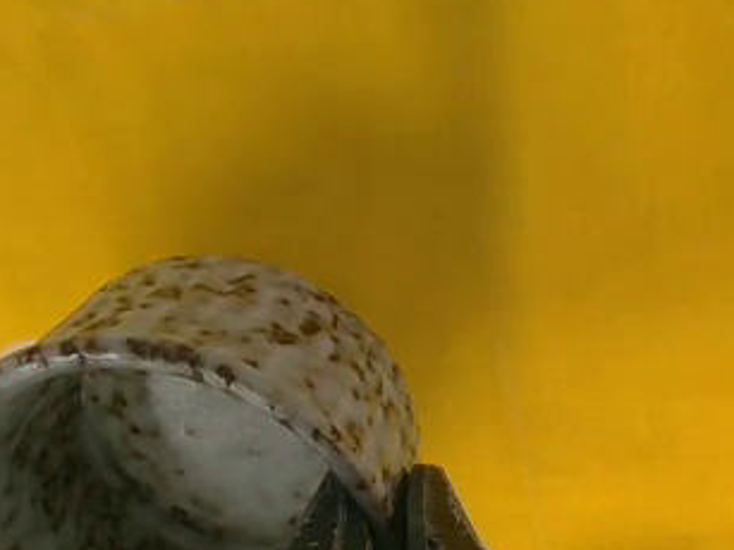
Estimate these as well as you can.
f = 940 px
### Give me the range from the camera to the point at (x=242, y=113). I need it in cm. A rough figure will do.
Around 17cm.

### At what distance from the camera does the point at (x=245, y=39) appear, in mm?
Around 167mm.

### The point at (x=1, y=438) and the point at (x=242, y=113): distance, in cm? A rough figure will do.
Around 7cm.

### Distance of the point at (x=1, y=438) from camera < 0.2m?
Yep.

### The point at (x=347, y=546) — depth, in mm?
Around 107mm.

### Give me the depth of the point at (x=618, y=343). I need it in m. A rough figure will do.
Around 0.18m.

